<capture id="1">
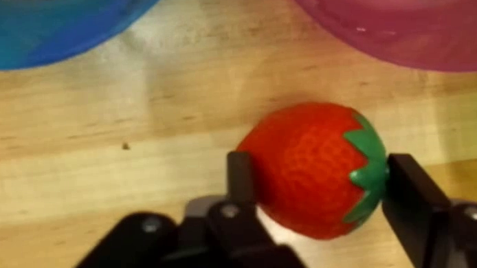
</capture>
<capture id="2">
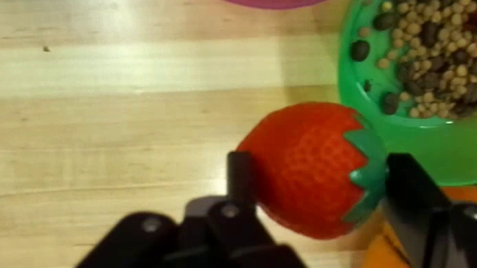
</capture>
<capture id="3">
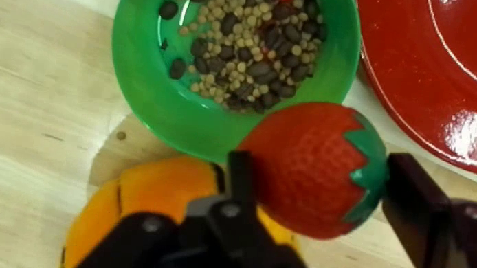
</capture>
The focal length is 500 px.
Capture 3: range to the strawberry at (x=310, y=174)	5.9 inches
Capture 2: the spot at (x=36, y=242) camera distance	11.3 inches
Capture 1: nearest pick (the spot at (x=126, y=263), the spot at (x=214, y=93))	the spot at (x=126, y=263)
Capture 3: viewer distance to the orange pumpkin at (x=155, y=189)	10.0 inches
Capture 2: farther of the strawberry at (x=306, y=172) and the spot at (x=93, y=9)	the spot at (x=93, y=9)
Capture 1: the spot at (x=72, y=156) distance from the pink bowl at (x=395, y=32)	4.8 inches
